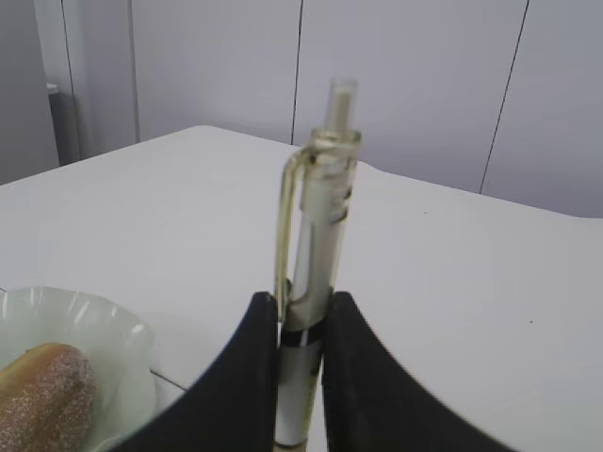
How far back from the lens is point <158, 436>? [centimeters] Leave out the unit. 6.3
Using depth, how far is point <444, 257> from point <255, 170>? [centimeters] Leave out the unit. 37.9
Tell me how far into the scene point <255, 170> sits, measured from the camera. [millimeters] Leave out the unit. 826
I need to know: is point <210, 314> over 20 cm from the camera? yep
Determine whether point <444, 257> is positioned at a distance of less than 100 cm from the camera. yep
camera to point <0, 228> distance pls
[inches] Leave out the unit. 23.2
